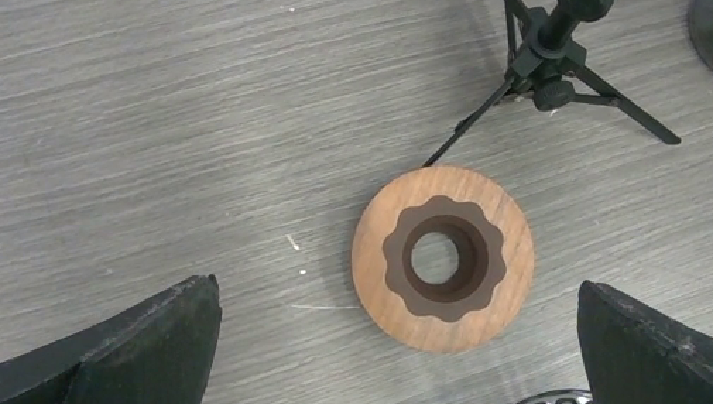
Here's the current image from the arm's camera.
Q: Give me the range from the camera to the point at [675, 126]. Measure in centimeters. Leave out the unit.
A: 37.6
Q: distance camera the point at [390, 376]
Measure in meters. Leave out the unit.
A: 0.337
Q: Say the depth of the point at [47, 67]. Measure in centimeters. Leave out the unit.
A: 37.0
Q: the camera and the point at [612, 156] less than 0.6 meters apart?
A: Yes.
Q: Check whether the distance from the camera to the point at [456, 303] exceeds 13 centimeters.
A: Yes.
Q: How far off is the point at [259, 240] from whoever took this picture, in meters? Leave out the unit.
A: 0.352
